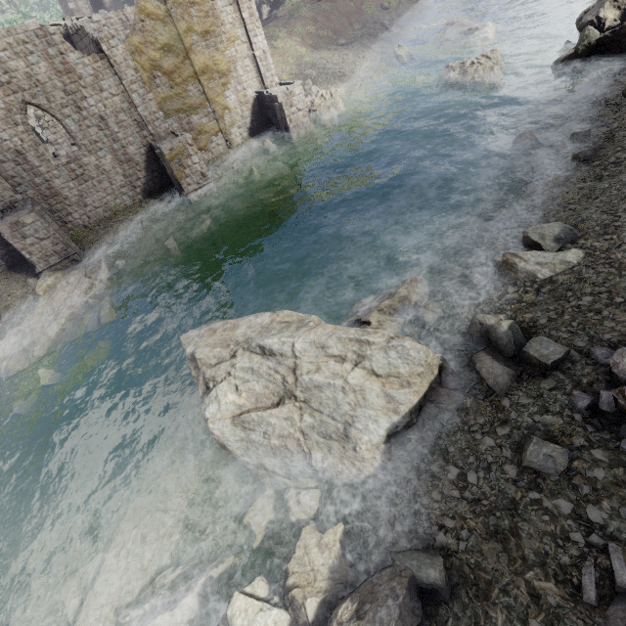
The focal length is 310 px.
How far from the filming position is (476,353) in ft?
26.6

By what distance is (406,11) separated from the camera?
37781mm

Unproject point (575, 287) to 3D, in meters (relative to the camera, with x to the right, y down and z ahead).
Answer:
(6.85, -0.68, 8.16)

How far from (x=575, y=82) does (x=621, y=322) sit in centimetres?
1798

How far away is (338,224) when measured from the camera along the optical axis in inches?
687

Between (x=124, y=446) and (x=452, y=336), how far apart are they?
12.4 metres

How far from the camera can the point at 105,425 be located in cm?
1276

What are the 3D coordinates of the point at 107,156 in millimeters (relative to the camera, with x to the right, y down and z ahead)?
(-13537, -10257, 20578)

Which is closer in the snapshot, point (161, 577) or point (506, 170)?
point (161, 577)

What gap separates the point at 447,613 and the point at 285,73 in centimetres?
3677

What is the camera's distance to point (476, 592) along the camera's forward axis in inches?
211

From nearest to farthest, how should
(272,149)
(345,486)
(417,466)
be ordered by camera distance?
(417,466), (345,486), (272,149)

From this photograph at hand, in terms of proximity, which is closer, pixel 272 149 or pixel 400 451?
pixel 400 451

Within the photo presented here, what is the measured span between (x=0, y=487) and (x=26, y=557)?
3613 millimetres

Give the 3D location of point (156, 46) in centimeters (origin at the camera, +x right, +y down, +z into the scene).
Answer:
(-981, -1666, 1956)

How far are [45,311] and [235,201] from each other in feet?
41.3

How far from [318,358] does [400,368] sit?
6.67ft

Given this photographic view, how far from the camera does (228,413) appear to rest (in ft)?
28.6

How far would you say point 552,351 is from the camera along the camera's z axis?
7.19m

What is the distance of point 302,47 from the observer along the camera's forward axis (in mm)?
31734

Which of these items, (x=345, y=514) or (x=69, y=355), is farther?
(x=69, y=355)

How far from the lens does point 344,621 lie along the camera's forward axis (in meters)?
5.48

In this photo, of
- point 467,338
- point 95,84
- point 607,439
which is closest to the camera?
point 607,439
